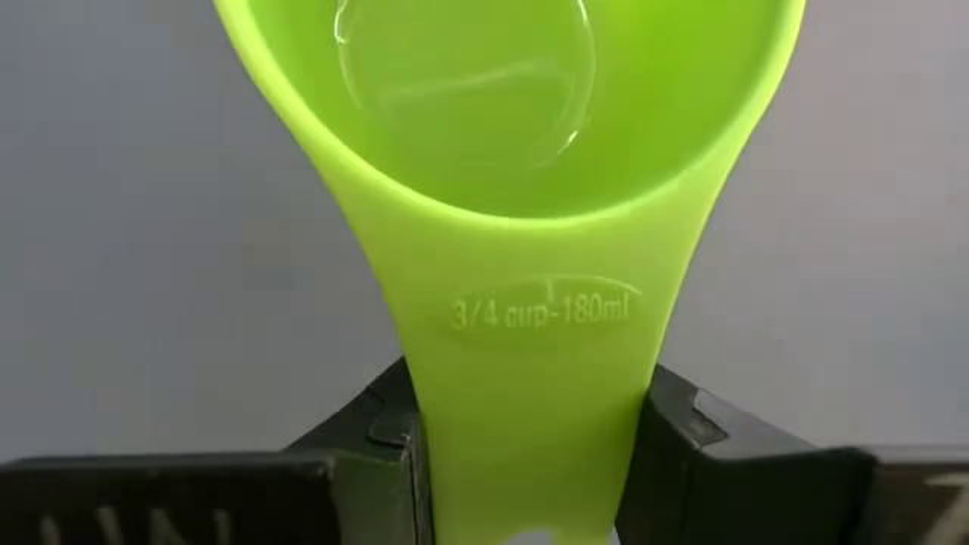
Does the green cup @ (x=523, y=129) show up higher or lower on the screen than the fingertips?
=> In the picture, the green cup @ (x=523, y=129) appears higher than the fingertips.
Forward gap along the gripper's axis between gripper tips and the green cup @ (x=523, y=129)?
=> 2.6 cm along the approach axis.
